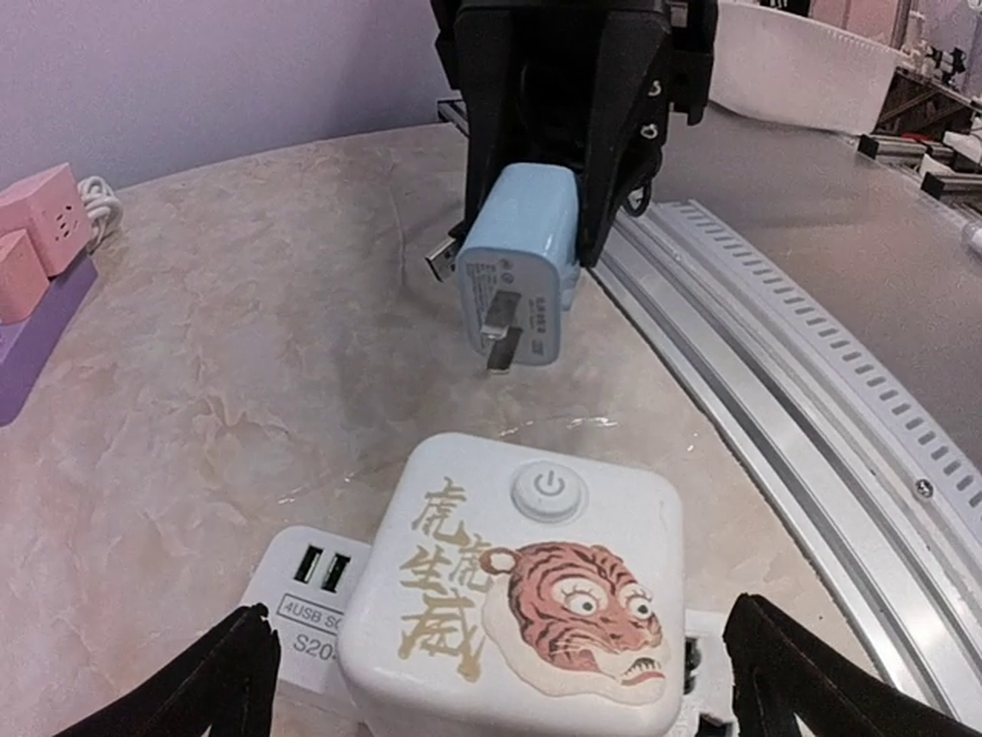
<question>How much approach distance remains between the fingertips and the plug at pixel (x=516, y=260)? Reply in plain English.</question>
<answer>The plug at pixel (x=516, y=260) is 6.2 centimeters ahead.</answer>
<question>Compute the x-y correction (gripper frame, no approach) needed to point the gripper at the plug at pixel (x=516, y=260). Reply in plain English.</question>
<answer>Needs 0.5 centimeters right and 5.5 centimeters up to point at the plug at pixel (x=516, y=260).</answer>
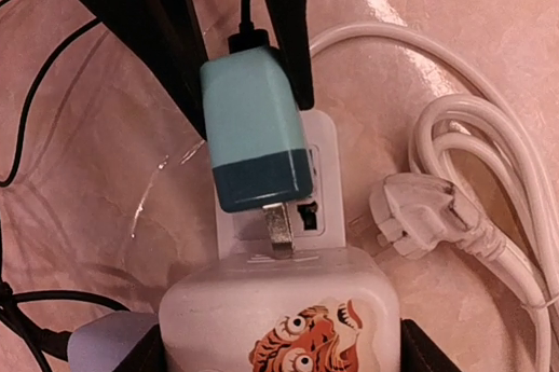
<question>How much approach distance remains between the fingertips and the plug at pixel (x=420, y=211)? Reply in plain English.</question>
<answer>The plug at pixel (x=420, y=211) is 4.5 centimeters ahead.</answer>
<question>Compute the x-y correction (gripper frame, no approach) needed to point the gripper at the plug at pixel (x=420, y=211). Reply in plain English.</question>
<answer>Needs 5.0 centimeters right and 1.1 centimeters up to point at the plug at pixel (x=420, y=211).</answer>
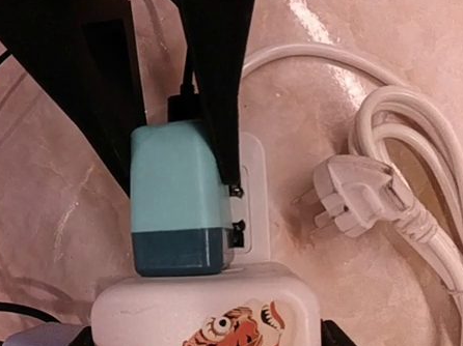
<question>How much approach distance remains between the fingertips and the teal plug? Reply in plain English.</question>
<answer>The teal plug is 2.4 centimeters ahead.</answer>
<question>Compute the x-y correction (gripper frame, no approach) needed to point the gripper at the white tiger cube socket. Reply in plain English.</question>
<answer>Needs 0.3 centimeters right and 1.8 centimeters up to point at the white tiger cube socket.</answer>
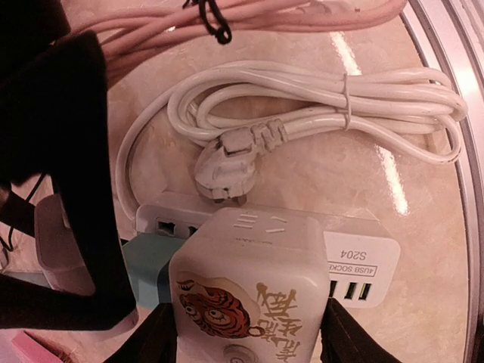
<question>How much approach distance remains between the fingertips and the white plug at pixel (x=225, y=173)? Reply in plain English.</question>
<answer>The white plug at pixel (x=225, y=173) is 6.1 centimeters ahead.</answer>
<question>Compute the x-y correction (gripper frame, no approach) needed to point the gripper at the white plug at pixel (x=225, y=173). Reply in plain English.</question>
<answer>Needs 1.0 centimeters left and 3.2 centimeters up to point at the white plug at pixel (x=225, y=173).</answer>
